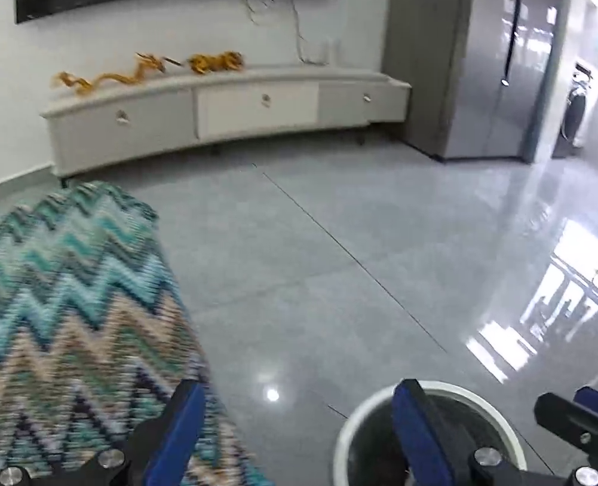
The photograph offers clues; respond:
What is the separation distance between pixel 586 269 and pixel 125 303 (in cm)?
165.7

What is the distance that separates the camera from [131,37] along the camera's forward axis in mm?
1354

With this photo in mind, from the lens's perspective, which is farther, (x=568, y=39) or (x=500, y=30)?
(x=568, y=39)

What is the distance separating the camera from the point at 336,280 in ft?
3.34

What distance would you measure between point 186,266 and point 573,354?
3.889ft

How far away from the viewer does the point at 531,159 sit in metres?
2.21

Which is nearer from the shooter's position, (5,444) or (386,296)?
(5,444)

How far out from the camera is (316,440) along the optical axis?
620mm

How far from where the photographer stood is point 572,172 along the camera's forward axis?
236.6cm

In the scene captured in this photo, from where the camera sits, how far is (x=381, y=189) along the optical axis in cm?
153.3

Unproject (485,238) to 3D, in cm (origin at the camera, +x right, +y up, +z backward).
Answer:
(71.7, 3.5, -129.0)

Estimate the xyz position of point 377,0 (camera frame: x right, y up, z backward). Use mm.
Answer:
(447, 1440, -1779)

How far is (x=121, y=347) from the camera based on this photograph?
8.13 inches

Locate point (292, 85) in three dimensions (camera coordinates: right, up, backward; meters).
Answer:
(-0.030, 0.734, -1.595)

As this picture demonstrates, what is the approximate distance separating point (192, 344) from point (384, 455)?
0.41 meters

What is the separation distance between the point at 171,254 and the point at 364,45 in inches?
66.00

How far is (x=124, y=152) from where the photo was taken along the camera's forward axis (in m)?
1.38

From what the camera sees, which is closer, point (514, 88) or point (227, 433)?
point (227, 433)

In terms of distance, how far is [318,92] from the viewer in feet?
5.49

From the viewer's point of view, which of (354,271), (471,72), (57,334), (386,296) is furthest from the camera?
(471,72)

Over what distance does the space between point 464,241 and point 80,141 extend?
1.52 m

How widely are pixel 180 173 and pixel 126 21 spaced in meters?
0.79

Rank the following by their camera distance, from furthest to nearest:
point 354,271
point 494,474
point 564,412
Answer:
point 354,271
point 564,412
point 494,474
